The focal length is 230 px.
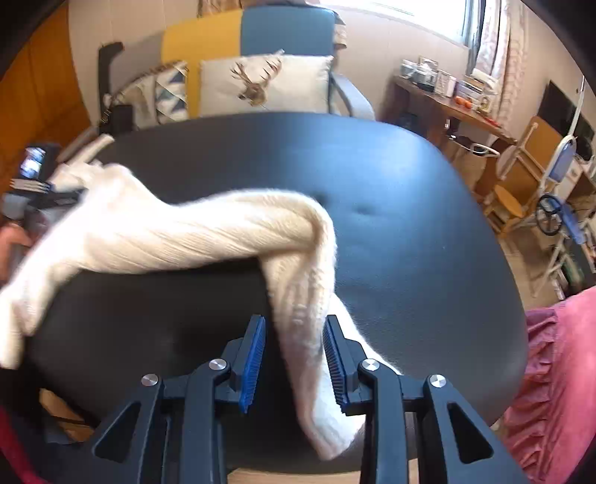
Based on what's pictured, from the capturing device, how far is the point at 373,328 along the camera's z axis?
0.182 metres

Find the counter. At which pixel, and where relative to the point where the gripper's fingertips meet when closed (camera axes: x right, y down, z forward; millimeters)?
(410, 223), offset (143, -81, 125)

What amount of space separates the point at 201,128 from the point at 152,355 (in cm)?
43.4

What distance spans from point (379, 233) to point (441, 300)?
10.2 cm

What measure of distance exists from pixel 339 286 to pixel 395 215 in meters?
0.129

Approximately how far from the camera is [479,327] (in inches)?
7.00

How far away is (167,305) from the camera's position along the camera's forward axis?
177 millimetres

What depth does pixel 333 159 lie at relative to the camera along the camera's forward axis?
0.326 metres

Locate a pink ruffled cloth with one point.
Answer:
(551, 372)

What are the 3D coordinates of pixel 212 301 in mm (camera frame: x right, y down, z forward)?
(-68, 34, 182)

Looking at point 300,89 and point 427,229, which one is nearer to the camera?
point 427,229

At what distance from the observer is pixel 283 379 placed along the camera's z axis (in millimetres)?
151

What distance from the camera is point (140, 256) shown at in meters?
0.166

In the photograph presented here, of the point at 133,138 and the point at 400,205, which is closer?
the point at 400,205

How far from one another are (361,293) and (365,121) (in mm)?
425

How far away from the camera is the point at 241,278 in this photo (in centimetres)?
19.4

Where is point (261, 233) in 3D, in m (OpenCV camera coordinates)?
(-0.023, -0.019, 0.164)

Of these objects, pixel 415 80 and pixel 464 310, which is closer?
pixel 464 310

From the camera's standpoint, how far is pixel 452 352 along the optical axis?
0.166 meters
